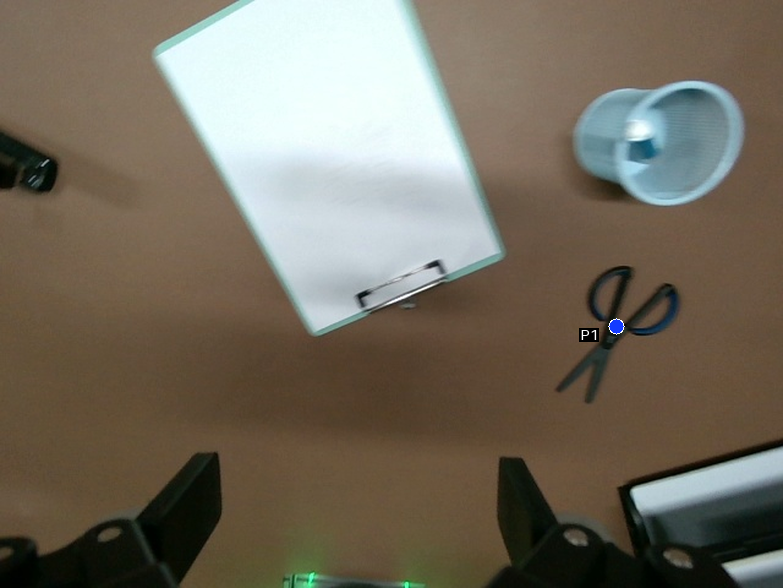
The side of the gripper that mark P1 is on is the right.
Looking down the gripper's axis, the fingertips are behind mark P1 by 13.6 inches.
